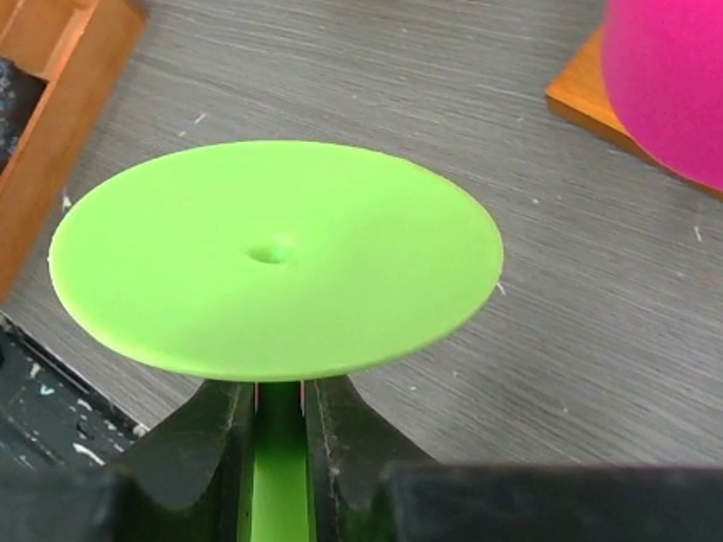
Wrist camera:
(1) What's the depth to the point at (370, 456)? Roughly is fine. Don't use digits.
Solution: eight centimetres
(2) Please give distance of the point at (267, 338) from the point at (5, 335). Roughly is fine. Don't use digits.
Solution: forty-six centimetres
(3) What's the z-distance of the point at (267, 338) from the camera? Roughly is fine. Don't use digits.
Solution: nine centimetres
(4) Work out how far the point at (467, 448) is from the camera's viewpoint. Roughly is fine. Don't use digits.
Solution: thirty-four centimetres
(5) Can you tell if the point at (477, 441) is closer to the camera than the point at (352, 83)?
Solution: yes
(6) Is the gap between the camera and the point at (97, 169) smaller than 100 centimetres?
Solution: yes
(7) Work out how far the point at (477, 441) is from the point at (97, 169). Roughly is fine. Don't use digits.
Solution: thirty-four centimetres
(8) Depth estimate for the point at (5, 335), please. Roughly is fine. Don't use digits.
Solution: forty-eight centimetres
